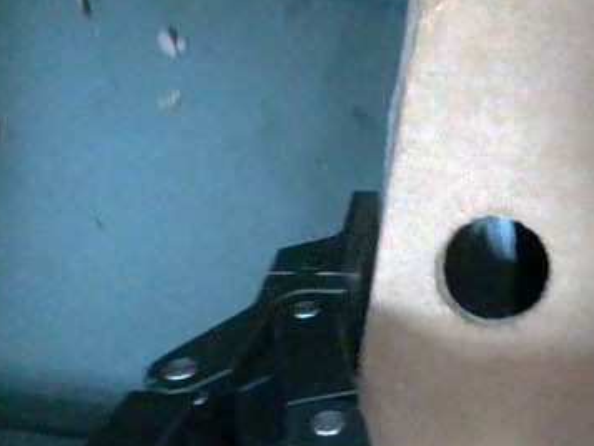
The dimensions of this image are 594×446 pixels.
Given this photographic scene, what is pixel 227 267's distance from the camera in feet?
0.86

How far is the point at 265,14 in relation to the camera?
0.24 meters

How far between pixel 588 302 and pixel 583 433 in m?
0.02

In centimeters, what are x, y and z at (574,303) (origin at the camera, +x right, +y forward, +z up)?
(4.6, 11.5, -1.4)

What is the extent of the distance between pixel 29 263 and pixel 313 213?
0.326ft

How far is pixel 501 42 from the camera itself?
4.49 inches

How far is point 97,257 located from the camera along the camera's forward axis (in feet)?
0.88

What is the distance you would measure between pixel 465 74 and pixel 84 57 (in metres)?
0.17

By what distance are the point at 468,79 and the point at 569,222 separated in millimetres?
29

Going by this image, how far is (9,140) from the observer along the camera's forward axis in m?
0.27

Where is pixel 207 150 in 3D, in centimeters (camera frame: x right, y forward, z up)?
(-2.9, 25.5, 2.5)

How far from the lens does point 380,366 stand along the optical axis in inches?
4.87

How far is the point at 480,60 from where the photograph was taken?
0.378ft

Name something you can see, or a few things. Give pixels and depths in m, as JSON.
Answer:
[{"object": "box", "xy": [558, 180], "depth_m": 0.114}]

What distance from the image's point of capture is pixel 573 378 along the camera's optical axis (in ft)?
0.38
